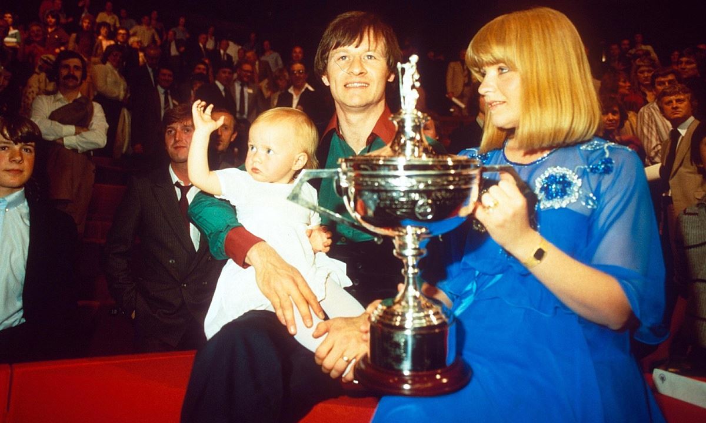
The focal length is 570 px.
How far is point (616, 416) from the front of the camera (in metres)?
1.18

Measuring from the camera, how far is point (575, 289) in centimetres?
113

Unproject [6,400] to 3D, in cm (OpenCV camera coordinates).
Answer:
(-99, 54, 163)

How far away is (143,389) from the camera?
1702mm

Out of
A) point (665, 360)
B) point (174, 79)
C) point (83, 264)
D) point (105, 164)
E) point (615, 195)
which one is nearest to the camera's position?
point (615, 195)

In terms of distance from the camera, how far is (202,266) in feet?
8.98

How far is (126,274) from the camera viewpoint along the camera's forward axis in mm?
2920

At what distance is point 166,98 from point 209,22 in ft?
14.9

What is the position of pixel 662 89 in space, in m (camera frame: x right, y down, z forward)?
(2.52, -1.00, 4.64)

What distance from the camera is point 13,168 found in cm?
271

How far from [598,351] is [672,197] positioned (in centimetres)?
356

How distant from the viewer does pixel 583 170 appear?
1319 millimetres

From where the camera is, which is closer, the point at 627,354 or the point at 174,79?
the point at 627,354

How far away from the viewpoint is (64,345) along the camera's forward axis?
263 cm

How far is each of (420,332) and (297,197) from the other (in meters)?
0.37

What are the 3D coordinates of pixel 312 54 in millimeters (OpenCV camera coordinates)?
(-785, -3011, 10953)

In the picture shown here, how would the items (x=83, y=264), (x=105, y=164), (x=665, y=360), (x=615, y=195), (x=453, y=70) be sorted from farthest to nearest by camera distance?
1. (x=453, y=70)
2. (x=105, y=164)
3. (x=83, y=264)
4. (x=665, y=360)
5. (x=615, y=195)

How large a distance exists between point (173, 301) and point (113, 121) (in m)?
3.93

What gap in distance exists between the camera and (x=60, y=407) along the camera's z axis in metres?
1.67

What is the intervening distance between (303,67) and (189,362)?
17.8 ft

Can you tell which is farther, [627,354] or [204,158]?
[204,158]

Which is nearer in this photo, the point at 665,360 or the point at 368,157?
the point at 368,157

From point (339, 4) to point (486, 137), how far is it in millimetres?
11056
